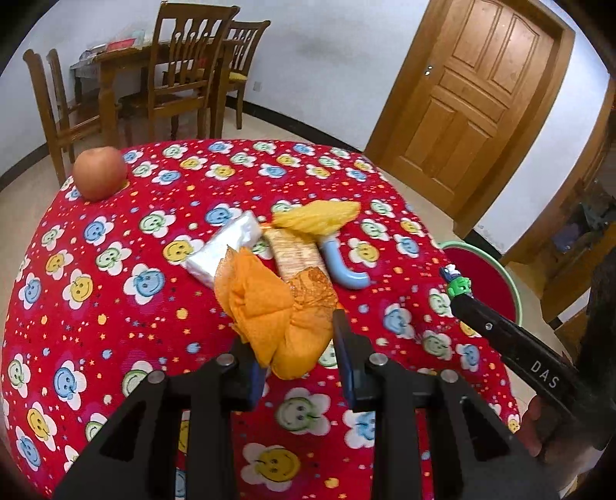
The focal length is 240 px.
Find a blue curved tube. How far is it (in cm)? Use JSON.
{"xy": [351, 280], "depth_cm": 20.7}
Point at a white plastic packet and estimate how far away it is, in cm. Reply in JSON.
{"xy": [245, 231], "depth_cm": 19.5}
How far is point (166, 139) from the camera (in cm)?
131.9
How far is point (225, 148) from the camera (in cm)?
32.6
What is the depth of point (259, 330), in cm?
8.7
